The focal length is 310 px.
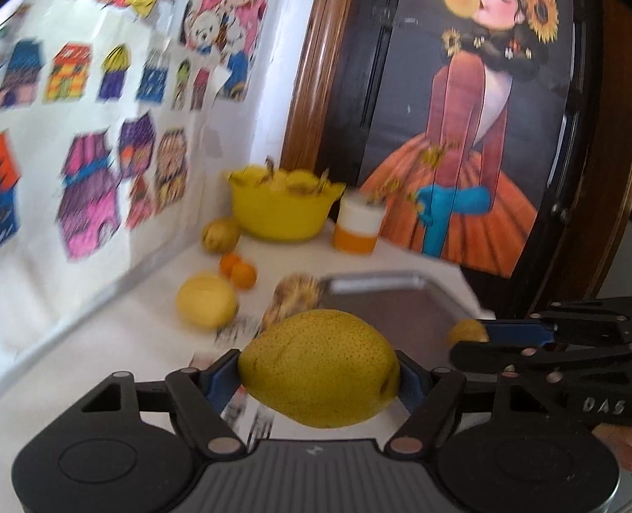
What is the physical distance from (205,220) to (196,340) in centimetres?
26.4

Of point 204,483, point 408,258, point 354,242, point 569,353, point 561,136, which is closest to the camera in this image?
point 204,483

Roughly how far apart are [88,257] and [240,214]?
11.65 inches

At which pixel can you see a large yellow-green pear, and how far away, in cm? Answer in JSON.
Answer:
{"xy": [319, 369], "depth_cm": 10.9}

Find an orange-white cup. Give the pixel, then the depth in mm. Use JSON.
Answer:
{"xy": [359, 227], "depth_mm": 516}

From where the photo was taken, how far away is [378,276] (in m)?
0.449

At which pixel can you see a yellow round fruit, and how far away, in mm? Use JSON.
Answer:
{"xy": [206, 300], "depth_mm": 275}

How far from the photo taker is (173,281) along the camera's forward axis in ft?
1.158

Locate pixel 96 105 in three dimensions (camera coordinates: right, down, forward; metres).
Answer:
(-0.181, -0.130, 0.188)

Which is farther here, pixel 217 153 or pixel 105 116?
pixel 217 153

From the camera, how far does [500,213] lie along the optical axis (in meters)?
0.820

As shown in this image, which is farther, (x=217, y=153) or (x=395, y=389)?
(x=217, y=153)

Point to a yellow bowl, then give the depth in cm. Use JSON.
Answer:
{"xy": [281, 212], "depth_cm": 47.3}

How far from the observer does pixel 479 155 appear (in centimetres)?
76.5

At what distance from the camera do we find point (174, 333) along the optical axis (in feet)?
0.900

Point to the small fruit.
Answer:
(466, 331)

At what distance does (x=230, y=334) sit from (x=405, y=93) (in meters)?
0.751

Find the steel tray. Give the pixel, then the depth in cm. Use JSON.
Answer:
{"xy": [401, 304], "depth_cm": 41.2}

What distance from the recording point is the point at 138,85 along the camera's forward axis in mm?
226

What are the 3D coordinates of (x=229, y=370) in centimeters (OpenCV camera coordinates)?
(-3.5, 4.6, 11.6)

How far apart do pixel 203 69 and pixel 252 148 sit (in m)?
0.293

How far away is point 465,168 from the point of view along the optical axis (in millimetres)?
787

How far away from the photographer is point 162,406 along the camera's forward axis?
0.077 meters
